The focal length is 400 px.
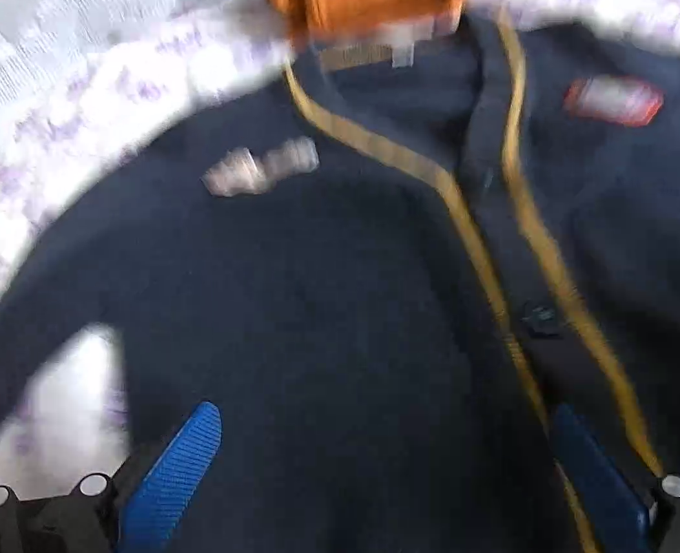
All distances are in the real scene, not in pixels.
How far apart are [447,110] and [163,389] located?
19.3 centimetres

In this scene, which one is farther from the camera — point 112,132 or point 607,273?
point 112,132

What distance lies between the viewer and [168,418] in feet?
0.458

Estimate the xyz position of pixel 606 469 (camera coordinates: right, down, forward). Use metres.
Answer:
(0.057, 0.042, 0.065)

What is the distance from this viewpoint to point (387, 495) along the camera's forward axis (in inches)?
4.20

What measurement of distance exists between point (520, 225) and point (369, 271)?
0.200 ft

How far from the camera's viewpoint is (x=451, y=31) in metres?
0.246

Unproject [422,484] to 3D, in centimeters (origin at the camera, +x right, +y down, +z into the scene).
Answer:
(2.3, 6.2, 10.6)

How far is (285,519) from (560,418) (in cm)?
9.1

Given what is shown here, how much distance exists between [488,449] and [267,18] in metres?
0.405

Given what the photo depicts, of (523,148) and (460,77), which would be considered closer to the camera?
(523,148)

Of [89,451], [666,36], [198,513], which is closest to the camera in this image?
[198,513]

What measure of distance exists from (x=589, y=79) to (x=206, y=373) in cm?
25.1

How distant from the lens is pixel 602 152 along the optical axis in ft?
0.474

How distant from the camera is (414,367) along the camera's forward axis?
127mm

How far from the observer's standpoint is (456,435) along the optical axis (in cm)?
11.1

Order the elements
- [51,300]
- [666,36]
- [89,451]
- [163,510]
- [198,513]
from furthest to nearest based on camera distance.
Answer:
1. [666,36]
2. [51,300]
3. [89,451]
4. [198,513]
5. [163,510]

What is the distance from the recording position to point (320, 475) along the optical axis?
116 mm

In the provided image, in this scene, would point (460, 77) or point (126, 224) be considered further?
point (460, 77)

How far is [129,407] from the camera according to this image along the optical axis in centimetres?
14.7

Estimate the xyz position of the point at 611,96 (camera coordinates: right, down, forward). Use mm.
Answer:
(138, -97, 155)

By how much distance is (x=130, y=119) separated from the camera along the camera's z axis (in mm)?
282

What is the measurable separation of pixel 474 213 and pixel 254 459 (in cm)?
12.3
